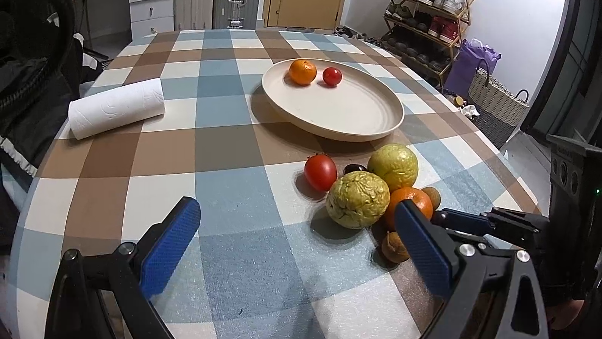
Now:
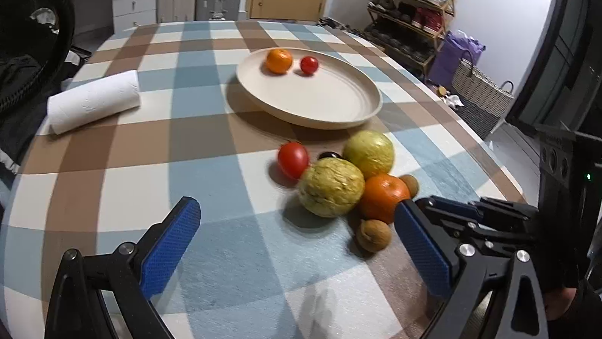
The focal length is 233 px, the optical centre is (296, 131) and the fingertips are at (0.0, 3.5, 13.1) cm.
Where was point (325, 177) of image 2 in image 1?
[355, 190]
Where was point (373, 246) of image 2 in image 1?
[397, 257]
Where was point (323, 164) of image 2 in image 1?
[352, 177]
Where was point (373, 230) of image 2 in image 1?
[398, 241]
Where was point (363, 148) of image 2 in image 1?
[389, 161]
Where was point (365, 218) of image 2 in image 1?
[390, 229]
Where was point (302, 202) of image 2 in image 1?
[330, 214]
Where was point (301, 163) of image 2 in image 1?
[329, 176]
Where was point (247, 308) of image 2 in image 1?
[274, 316]
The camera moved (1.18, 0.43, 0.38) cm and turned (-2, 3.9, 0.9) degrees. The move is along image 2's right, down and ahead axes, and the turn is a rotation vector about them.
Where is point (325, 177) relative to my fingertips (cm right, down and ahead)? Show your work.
Same point in image 1: (355, 190)
Lens distortion: too large to triangulate
Estimated depth ≈ 17.1 cm
Right of the camera = (x − centre x) × depth ÷ focal length = (325 − 296) × 17.1 ÷ 233 = 2.1 cm
Down from the camera = (y − centre y) × depth ÷ focal length = (177 − 131) × 17.1 ÷ 233 = 3.4 cm
From the fingertips = (right, down, depth) − fingertips = (2.1, 3.4, 17.1) − (0.0, 3.5, 13.1) = (2.1, -0.1, 4.0) cm
Between the fingers? no
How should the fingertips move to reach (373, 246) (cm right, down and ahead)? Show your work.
Same point in image 1: (397, 257)
Lens distortion: too large to triangulate
Estimated depth ≈ 16.3 cm
Right of the camera ≈ 6.1 cm
Down from the camera ≈ 9.2 cm
From the fingertips = (right, down, depth) − fingertips = (6.1, 9.2, 16.3) − (0.0, 3.5, 13.1) = (6.1, 5.7, 3.2) cm
Between the fingers? no
